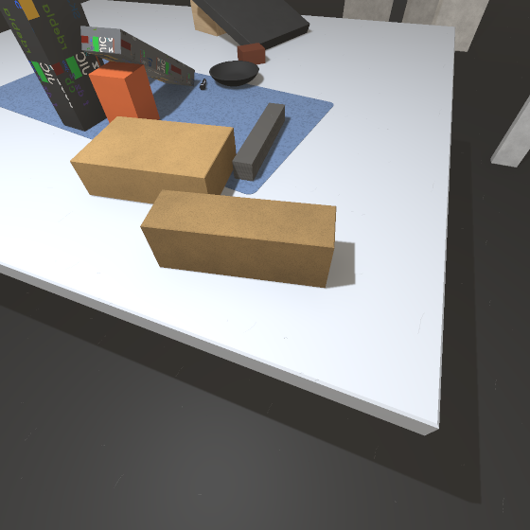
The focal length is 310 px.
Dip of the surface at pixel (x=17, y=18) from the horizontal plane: 90°
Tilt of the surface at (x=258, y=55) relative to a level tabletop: 89°
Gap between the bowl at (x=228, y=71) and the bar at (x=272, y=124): 10 centimeters
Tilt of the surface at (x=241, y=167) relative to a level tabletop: 89°
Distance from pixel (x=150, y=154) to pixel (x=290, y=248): 19 centimeters
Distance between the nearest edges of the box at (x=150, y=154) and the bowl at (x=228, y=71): 19 centimeters
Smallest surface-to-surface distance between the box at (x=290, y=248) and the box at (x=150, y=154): 3 centimeters
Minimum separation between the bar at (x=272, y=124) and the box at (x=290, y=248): 9 centimeters
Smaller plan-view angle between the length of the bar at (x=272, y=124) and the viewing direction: 19°
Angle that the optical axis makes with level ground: 52°
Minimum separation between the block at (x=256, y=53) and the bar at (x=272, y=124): 21 centimeters
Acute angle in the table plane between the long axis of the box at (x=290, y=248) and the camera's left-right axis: 10°
